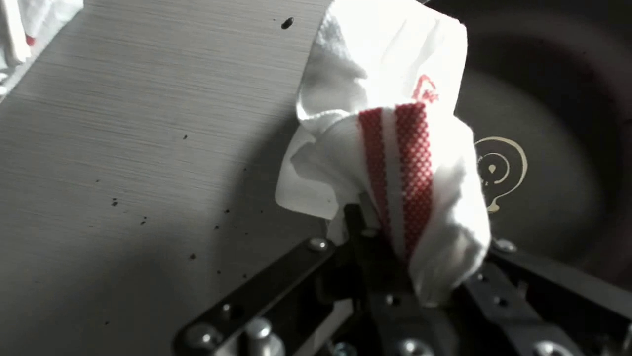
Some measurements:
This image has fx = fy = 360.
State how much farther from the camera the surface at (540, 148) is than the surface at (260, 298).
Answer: approx. 234 millimeters
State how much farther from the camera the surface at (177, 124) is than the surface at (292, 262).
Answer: approx. 254 millimeters
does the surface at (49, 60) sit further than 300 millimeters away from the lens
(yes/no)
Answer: yes
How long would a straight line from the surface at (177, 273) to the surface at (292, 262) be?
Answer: approx. 315 millimeters
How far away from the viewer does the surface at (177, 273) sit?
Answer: approx. 383 millimeters
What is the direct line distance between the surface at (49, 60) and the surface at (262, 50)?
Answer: approx. 220 millimeters
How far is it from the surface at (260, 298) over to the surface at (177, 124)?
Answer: approx. 310 millimeters
